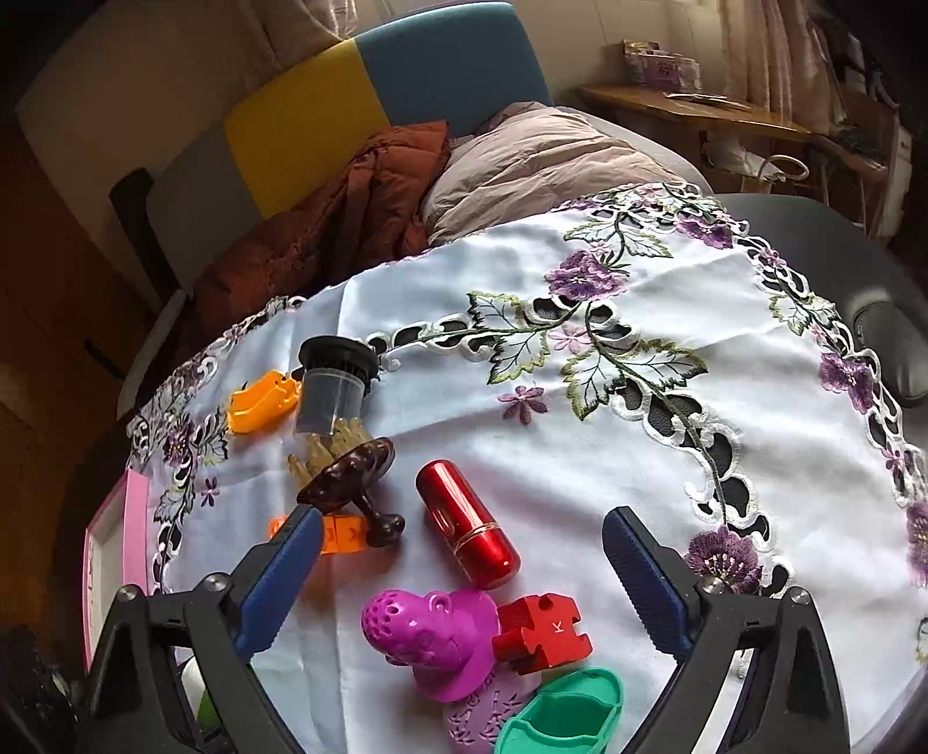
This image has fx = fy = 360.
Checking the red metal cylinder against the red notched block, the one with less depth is the red notched block.
